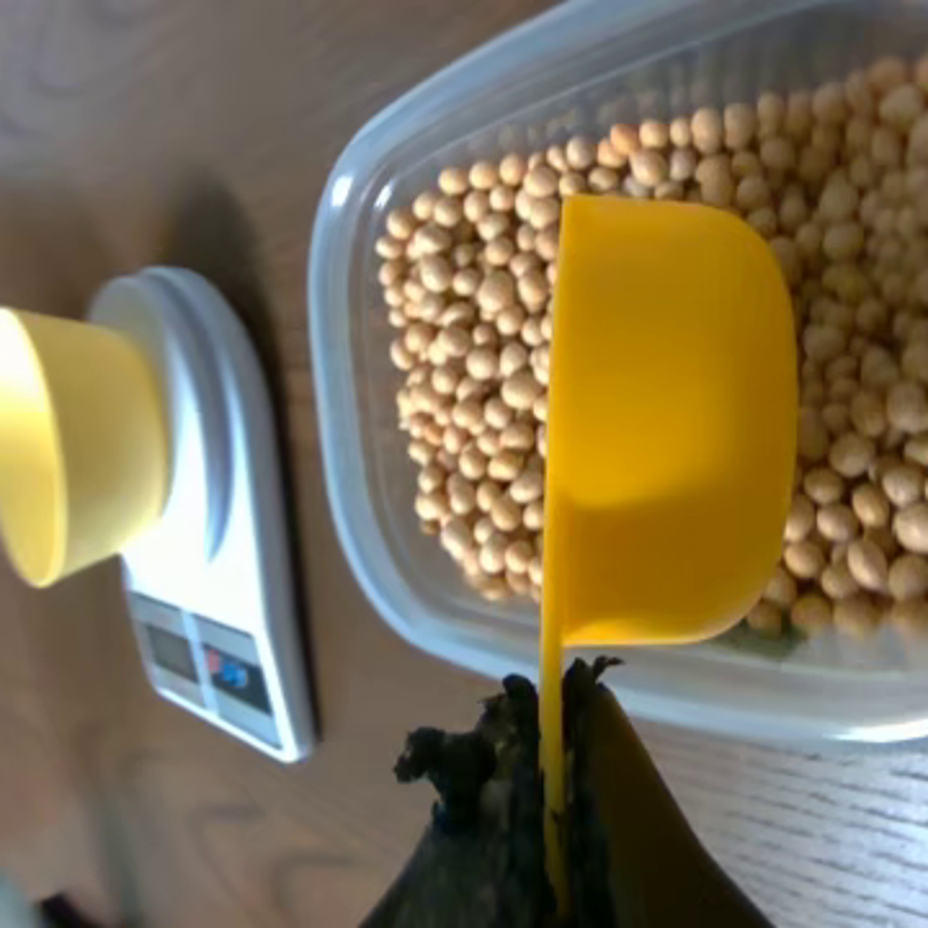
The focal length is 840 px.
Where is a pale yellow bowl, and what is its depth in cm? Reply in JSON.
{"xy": [65, 387], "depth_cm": 31.6}
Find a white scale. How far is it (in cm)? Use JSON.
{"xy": [210, 570], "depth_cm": 37.0}
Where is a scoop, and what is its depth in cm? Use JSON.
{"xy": [632, 581], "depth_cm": 10.7}
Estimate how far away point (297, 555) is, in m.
0.36
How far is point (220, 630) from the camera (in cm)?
38.0
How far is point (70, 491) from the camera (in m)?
0.32
